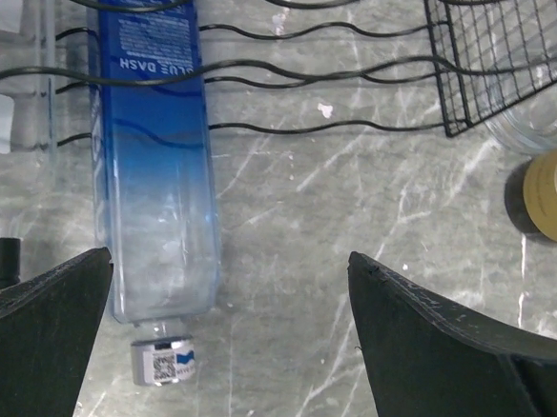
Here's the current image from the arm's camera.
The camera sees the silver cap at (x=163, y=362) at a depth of 20.7 centimeters.
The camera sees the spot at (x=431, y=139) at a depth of 34.5 centimeters.
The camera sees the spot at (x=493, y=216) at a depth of 34.7 centimeters.
